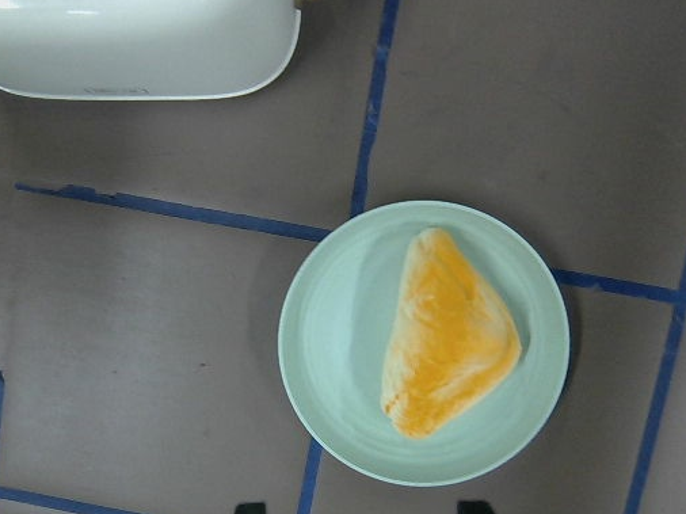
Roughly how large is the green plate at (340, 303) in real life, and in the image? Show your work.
Real size: about 20.2 cm
Edges: (278, 343), (568, 343)
Apparent size = 568 - 278 = 290 px
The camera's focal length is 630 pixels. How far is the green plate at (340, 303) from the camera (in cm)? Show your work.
Depth = focal length * real size / apparent size = 630 * 20.2 / 290 = 43.9 cm
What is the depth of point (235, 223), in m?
0.457
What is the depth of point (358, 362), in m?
0.458
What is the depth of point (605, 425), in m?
0.460
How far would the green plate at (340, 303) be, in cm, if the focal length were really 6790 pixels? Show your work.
Depth = focal length * real size / apparent size = 6790 * 20.2 / 290 = 473.0 cm
